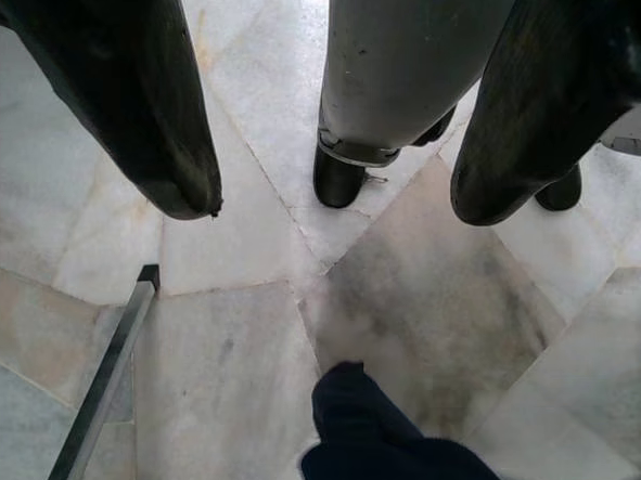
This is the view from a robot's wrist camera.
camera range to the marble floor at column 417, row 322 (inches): 24.2
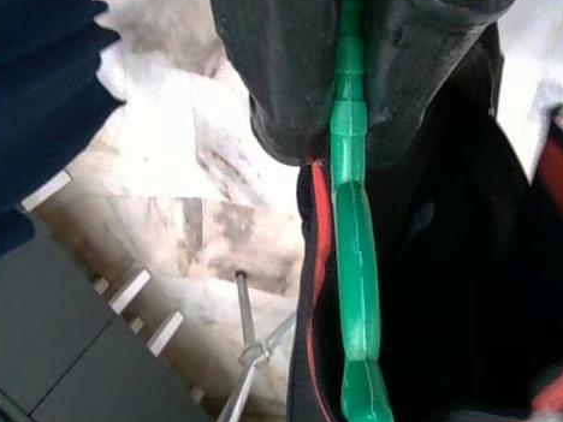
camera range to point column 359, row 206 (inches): 2.8
